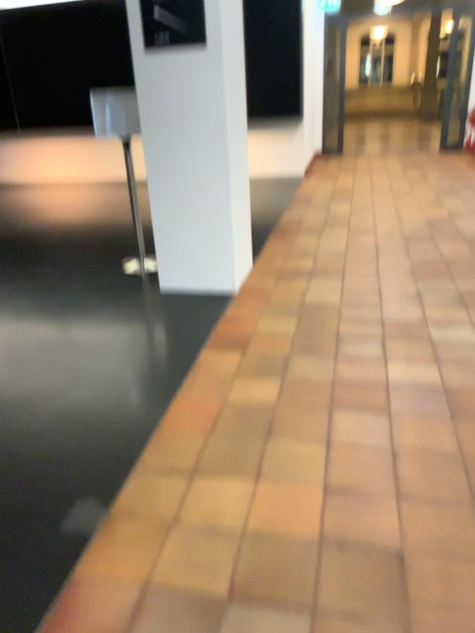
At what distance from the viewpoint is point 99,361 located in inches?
122

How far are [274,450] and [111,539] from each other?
2.42 feet

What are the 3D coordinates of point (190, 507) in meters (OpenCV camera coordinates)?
(-0.17, 0.72, 1.91)

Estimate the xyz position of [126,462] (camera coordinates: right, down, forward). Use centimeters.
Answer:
(-46, 64, 218)

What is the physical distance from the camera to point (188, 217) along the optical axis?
11.7ft

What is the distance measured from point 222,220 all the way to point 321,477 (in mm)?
2005

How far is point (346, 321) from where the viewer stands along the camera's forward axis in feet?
11.1

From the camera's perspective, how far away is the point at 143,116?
132 inches

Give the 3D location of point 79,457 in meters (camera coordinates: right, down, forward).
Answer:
(-0.67, 0.63, 2.23)

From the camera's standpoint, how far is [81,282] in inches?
178

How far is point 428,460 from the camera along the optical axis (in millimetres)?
2070

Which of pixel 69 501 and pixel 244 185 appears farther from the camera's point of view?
pixel 244 185

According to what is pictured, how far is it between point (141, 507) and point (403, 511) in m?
0.94

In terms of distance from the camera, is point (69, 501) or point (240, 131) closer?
point (69, 501)

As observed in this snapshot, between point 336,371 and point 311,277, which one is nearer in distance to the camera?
point 336,371

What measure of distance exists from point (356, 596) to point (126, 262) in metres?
3.74

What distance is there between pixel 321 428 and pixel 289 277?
82.5 inches

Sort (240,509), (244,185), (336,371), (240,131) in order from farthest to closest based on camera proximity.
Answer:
(244,185)
(240,131)
(336,371)
(240,509)

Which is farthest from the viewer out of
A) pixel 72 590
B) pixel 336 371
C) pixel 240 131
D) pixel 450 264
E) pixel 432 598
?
pixel 450 264

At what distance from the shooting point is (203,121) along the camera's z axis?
3307 mm

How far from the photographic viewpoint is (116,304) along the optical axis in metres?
3.97

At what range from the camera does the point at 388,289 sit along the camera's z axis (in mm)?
3898

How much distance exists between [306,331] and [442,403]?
1.04 metres
